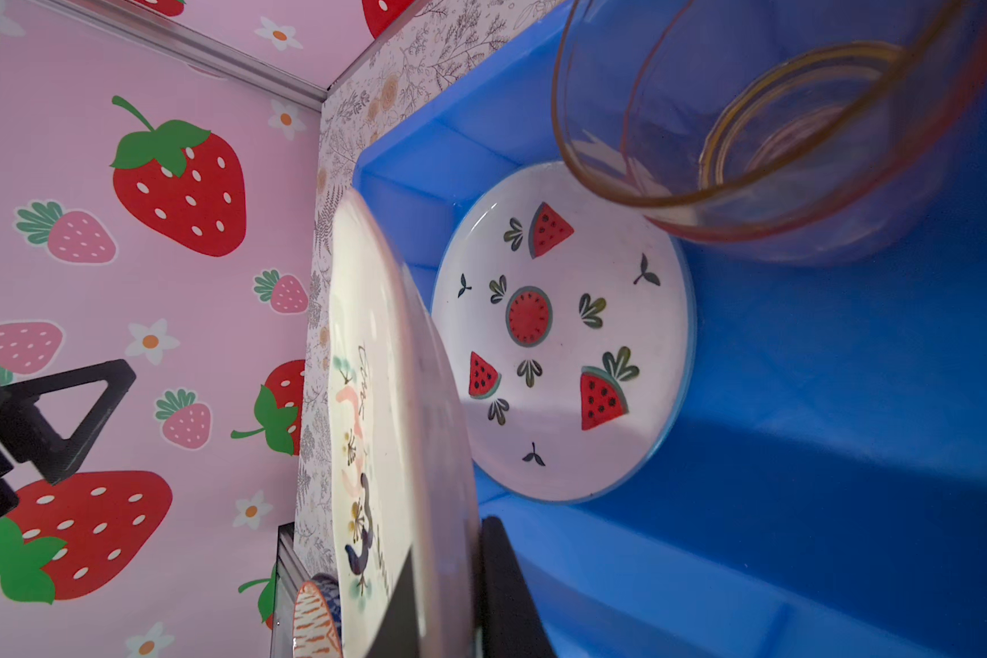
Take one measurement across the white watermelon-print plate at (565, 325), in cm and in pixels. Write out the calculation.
Actual size ≈ 19.4 cm
Edges: (524, 168), (615, 485)
Apparent size = √((615 − 524)² + (485 − 168)²) = 330 px
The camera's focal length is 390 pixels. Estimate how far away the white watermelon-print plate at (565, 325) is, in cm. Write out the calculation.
Depth = focal length × actual size ÷ apparent size = 390 × 19.4 ÷ 330 = 22.9 cm
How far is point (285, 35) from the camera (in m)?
0.551
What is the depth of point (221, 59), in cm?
58.5
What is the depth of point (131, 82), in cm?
53.8
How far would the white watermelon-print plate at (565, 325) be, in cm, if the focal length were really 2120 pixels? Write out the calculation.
Depth = focal length × actual size ÷ apparent size = 2120 × 19.4 ÷ 330 = 124.6 cm
